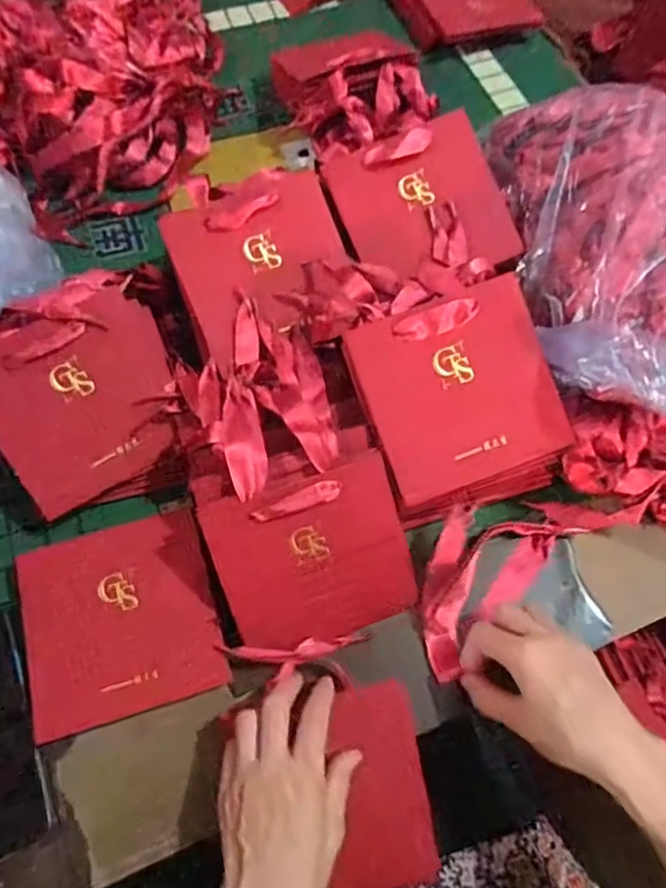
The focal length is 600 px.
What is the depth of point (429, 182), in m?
0.51
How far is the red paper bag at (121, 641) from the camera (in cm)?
45.4
